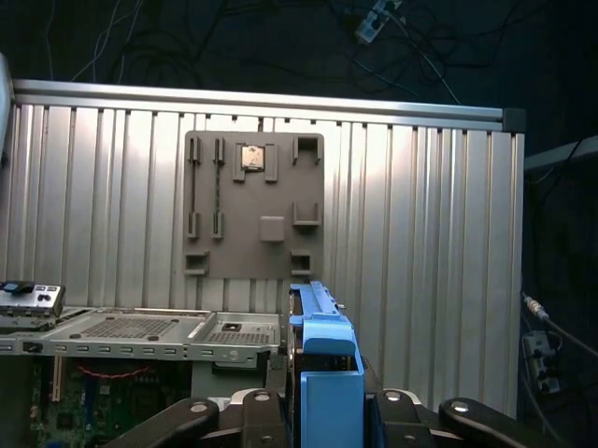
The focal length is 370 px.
Going straight from the surface at x=176, y=313 to the disk at pixel x=321, y=329 covers 44.7 cm.
Relative to the camera, the disk at pixel x=321, y=329 sits at a depth of 12.1 cm.
The camera is separated from the surface at x=168, y=140 by 55.0 cm.
The camera depth at the surface at x=308, y=134 is 52.9 cm.
